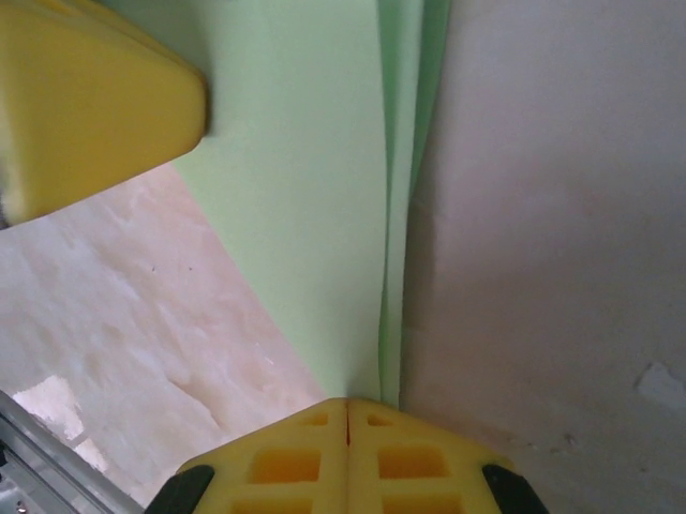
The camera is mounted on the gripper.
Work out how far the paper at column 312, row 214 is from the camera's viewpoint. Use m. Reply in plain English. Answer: In this image, the depth of the paper at column 312, row 214 is roughly 0.084m.
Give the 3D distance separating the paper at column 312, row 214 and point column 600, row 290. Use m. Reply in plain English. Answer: Going straight from the paper at column 312, row 214 to point column 600, row 290 covers 0.051m.
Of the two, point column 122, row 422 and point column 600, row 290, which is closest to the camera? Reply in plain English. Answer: Of point column 122, row 422 and point column 600, row 290, nearest the camera position is point column 600, row 290.
